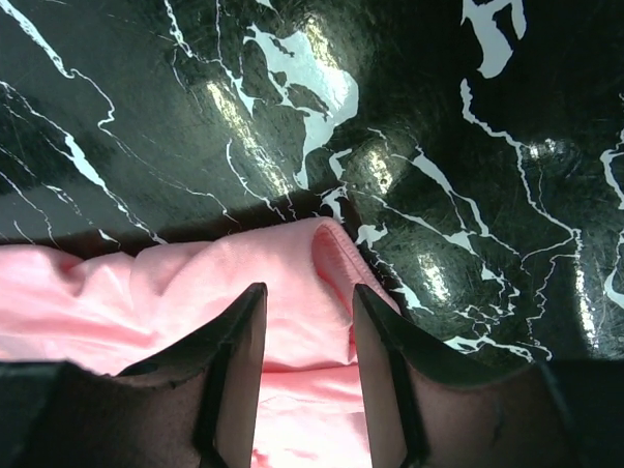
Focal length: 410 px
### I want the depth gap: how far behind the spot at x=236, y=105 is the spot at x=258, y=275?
3.1 centimeters

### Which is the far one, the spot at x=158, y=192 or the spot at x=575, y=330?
The spot at x=158, y=192

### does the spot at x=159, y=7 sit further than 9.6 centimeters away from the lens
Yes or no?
Yes

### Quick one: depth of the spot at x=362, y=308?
11.9 centimeters

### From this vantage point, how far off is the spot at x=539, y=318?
16.2 centimeters

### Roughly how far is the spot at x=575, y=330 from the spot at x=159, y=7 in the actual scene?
19.0 centimeters

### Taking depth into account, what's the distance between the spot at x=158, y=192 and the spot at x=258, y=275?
6.2 centimeters

